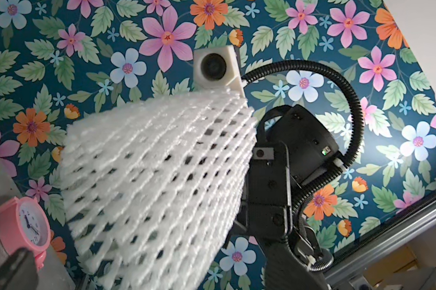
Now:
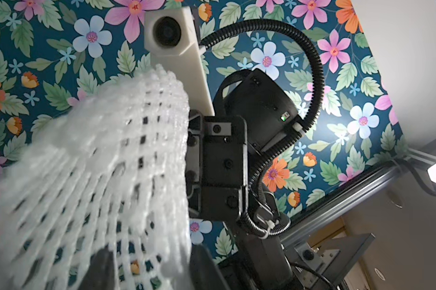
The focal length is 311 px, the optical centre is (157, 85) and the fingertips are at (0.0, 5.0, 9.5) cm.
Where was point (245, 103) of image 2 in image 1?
[286, 135]
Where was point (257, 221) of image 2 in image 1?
[298, 255]
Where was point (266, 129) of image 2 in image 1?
[307, 162]
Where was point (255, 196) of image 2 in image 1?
[296, 228]
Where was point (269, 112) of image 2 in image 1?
[310, 145]
